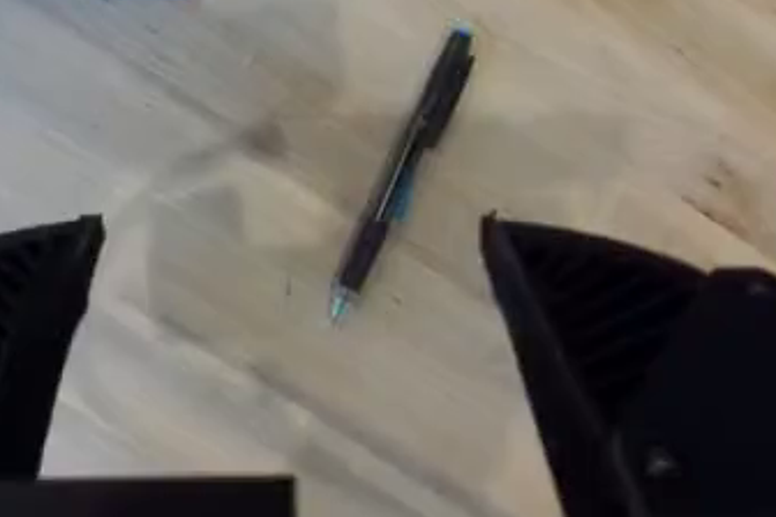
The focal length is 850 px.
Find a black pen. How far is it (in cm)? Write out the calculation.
Pixel: (430, 116)
Edge pixels: (333, 319), (469, 33)
Span in the image = sqrt((469 - 333)**2 + (319 - 33)**2) = 317 px
True span ~ 14.5 cm
Depth = focal length * true span / span in the image = 850 * 14.5 / 317 = 38.9 cm
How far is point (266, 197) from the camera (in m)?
0.391
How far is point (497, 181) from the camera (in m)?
0.394
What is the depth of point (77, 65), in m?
0.383
